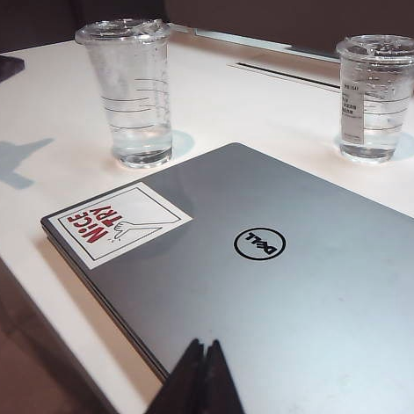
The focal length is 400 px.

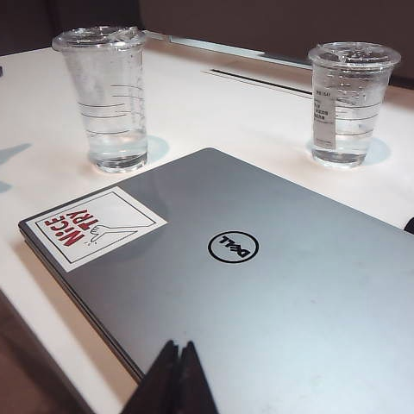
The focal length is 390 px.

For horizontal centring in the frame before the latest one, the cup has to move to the left.
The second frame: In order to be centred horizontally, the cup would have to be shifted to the left.
